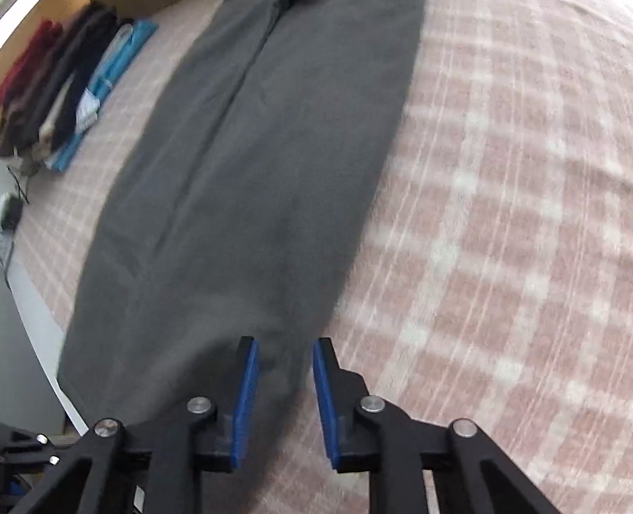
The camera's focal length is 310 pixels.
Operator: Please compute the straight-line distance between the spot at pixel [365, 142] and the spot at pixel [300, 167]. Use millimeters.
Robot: Roughly 37 millimeters
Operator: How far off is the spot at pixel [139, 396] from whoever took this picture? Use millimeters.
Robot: Roughly 162 millimeters
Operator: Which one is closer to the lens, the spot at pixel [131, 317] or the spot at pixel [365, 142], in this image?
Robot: The spot at pixel [365, 142]
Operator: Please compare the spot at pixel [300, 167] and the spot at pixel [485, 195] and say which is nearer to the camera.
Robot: The spot at pixel [485, 195]
